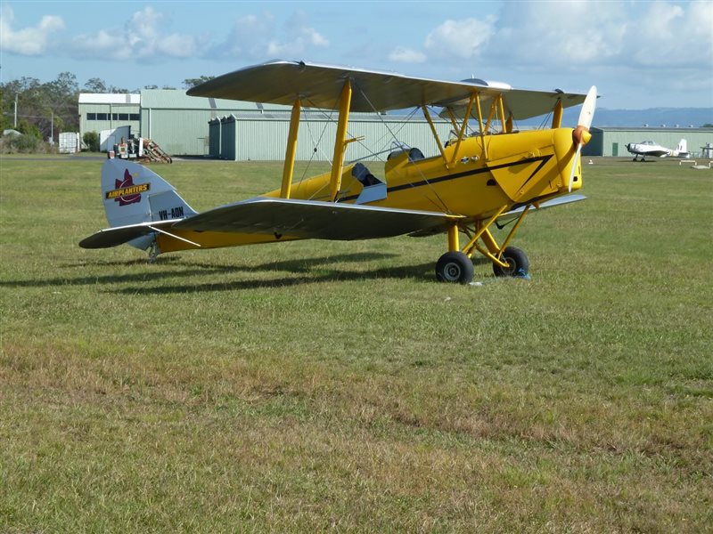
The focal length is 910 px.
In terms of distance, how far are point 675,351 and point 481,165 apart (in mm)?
4696

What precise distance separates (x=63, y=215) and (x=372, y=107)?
10.2 meters

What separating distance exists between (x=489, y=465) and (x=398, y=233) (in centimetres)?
740

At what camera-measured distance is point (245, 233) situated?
1112cm

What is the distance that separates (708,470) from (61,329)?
5.66 m

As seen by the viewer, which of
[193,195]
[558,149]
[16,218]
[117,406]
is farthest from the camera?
[193,195]

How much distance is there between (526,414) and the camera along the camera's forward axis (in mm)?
5551

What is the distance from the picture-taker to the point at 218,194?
27375 millimetres

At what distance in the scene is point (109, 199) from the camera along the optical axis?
501 inches

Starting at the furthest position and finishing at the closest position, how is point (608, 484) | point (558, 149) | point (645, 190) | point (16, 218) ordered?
point (645, 190), point (16, 218), point (558, 149), point (608, 484)

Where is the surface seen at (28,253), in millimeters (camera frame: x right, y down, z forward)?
(-4918, -207, 13672)

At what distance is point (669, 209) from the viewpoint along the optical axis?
23266 mm

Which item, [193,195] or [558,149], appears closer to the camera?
[558,149]

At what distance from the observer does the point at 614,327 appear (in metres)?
8.15

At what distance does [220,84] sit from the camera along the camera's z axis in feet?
34.6

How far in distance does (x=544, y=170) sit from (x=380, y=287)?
248 centimetres

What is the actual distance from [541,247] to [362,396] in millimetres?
9828

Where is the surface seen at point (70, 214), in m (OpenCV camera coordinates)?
(-6.37, -1.16, 20.30)

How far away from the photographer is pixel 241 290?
10.5m

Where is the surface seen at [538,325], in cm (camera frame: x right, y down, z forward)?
(165, 53, 827)

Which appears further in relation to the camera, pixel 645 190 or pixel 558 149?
pixel 645 190

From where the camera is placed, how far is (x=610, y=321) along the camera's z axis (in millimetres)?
8492

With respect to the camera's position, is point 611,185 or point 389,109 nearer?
point 389,109
